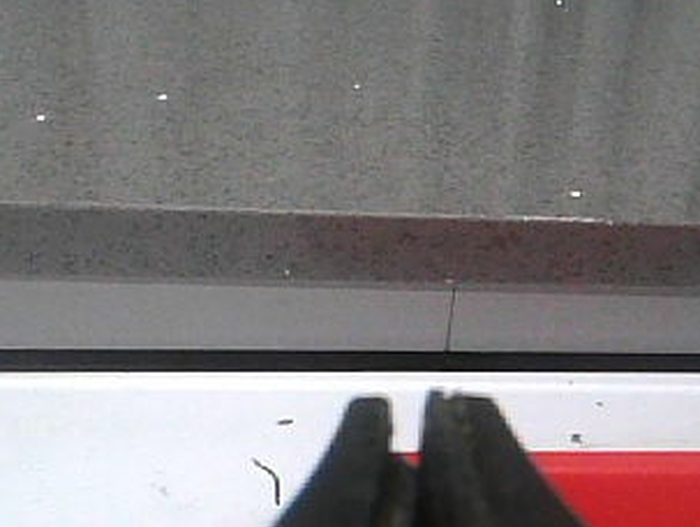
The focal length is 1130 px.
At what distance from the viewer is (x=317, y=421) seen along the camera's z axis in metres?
0.579

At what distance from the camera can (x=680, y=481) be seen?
50.3cm

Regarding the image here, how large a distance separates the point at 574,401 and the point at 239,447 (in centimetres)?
18.3

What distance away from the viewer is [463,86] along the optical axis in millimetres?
763

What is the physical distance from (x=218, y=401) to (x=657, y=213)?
0.251 m

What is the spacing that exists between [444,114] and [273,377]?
0.693 feet

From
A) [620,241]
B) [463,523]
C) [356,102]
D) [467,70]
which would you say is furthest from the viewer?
[467,70]

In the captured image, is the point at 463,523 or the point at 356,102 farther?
the point at 356,102

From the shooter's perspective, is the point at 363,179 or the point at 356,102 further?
the point at 356,102

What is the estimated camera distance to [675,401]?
0.614m

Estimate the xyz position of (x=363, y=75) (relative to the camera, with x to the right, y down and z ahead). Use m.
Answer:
(0.010, -0.129, 0.774)

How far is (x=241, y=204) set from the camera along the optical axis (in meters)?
0.575

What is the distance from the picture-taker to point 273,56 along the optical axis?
31.39 inches

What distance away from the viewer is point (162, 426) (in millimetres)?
571

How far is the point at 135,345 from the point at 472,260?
0.603 ft

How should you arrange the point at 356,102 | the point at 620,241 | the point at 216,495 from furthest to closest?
the point at 356,102
the point at 620,241
the point at 216,495

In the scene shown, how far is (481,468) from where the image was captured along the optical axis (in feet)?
0.328

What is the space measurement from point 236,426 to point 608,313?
211 millimetres

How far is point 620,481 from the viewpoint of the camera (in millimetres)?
502

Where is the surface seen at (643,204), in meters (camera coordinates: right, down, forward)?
(0.159, -0.032, 0.605)

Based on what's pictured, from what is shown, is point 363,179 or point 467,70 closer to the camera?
point 363,179

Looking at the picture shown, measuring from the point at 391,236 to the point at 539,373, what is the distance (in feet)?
0.413

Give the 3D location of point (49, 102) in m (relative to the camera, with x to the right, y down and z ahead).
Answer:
(-0.178, -0.096, 0.686)
